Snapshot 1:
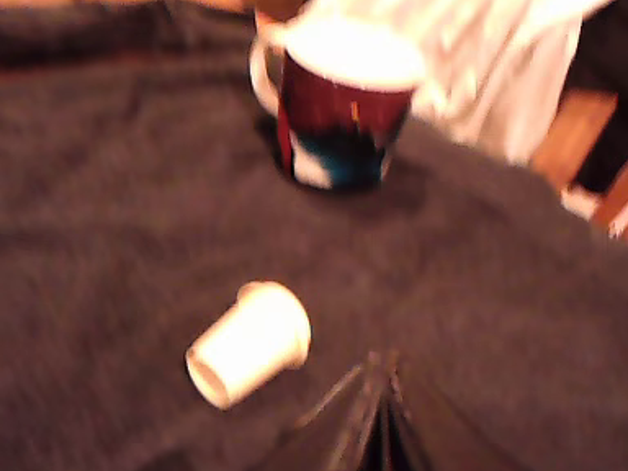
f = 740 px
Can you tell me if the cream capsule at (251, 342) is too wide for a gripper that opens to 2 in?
nope
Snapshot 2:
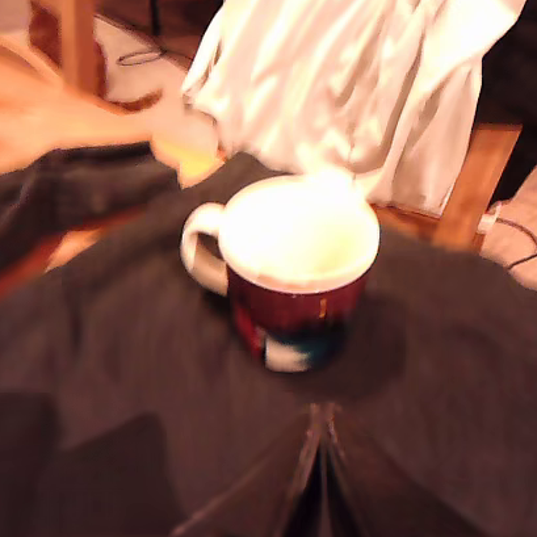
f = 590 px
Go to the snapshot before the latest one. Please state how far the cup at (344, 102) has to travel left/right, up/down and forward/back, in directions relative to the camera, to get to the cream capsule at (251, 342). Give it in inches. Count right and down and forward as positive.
[-1.4, 4.4, -4.2]
